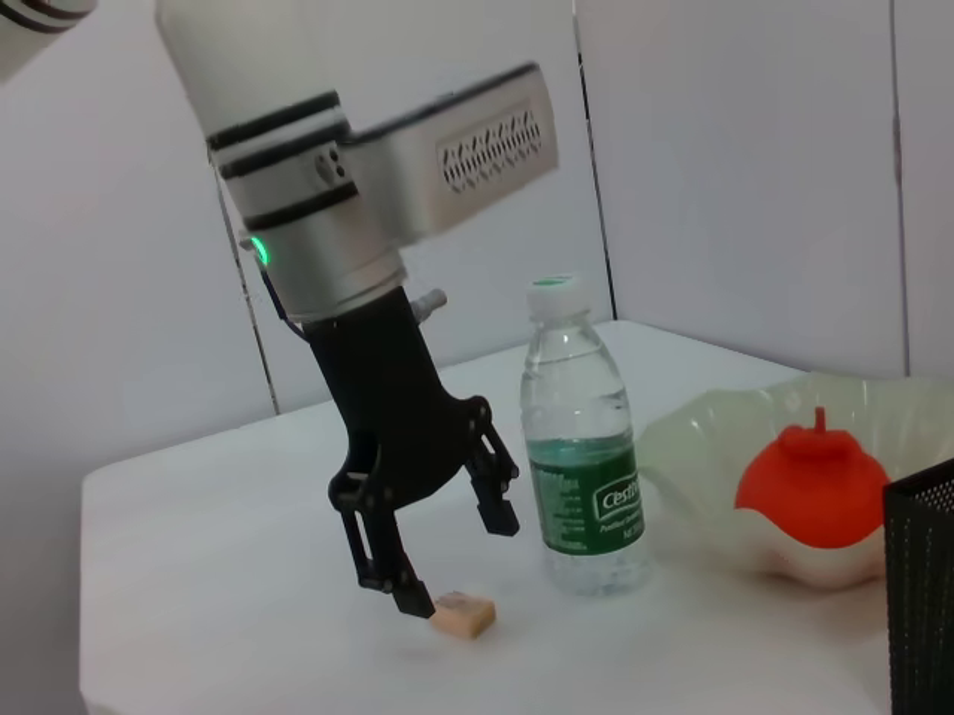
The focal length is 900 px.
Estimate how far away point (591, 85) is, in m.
0.977
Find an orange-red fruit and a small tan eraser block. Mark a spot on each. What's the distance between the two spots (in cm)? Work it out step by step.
Orange-red fruit: at (813, 486), depth ≈ 47.5 cm
Small tan eraser block: at (464, 614), depth ≈ 48.7 cm
Difference in the image plane ≈ 19.6 cm
Depth difference = 48.7 - 47.5 = 1.2 cm
Total distance = sqrt(difference in the image plane^2 + depth difference^2) = sqrt(19.6^2 + 1.2^2) = 19.6 cm
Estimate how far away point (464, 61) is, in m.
0.934
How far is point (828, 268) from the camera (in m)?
0.752
